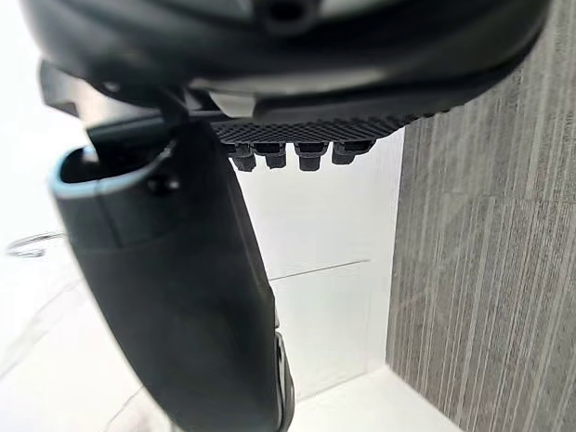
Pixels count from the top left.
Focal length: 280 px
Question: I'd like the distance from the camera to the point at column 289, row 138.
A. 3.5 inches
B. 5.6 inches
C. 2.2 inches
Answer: A

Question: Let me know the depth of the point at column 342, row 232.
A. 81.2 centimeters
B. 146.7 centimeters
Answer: A

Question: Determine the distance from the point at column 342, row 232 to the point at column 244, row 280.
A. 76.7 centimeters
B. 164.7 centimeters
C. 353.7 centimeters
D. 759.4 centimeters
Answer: A

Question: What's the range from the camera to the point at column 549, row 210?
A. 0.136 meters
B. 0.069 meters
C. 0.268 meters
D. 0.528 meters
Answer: D

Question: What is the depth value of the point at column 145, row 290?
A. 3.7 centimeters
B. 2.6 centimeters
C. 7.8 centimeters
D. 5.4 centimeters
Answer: D

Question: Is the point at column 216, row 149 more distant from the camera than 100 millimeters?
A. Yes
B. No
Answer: B

